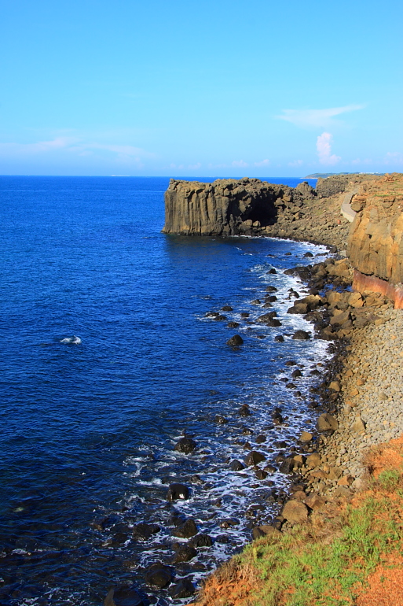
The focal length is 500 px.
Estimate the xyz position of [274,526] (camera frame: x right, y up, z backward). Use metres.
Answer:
(3.16, -9.64, -21.78)

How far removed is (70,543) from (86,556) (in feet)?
3.67

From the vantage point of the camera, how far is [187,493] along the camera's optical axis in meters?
24.4

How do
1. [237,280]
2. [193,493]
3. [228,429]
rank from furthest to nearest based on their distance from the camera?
[237,280], [228,429], [193,493]

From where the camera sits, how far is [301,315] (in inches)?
2078

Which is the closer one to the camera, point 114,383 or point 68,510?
point 68,510

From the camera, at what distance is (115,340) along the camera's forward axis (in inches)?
1757

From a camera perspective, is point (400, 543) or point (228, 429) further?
point (228, 429)

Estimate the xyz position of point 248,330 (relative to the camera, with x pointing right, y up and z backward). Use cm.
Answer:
(450, -259, -4806)

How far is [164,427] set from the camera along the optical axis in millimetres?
30344

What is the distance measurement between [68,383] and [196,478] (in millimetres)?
13996

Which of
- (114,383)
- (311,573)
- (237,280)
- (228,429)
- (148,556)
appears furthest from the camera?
(237,280)

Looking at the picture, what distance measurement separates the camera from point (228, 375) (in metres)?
37.6

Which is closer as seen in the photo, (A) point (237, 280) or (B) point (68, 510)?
(B) point (68, 510)

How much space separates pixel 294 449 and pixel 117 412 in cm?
1129

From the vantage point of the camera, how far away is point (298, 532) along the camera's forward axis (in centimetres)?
2014

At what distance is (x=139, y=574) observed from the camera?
19.8 metres

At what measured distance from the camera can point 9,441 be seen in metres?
28.5

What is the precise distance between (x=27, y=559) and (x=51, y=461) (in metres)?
6.77

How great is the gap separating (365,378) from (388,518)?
15.7 metres

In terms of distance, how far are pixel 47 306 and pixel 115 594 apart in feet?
130

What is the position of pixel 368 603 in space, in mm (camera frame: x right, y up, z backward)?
(5174, -9267, -15562)

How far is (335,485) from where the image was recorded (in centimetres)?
2369
